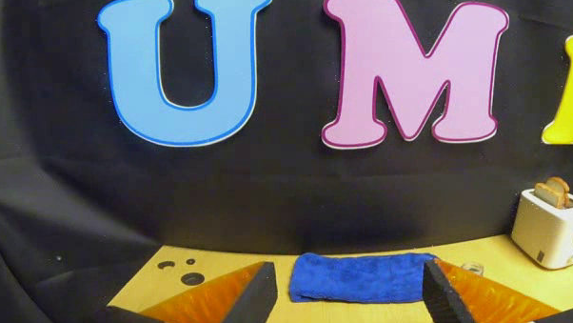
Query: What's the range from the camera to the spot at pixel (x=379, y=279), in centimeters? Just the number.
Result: 55.1
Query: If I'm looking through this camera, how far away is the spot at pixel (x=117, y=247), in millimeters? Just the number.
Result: 693
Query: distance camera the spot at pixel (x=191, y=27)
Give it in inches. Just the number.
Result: 17.0
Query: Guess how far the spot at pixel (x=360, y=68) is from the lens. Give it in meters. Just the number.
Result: 0.446
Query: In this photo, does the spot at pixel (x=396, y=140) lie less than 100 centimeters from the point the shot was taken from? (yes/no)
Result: yes
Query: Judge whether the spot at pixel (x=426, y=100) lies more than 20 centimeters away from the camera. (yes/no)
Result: yes
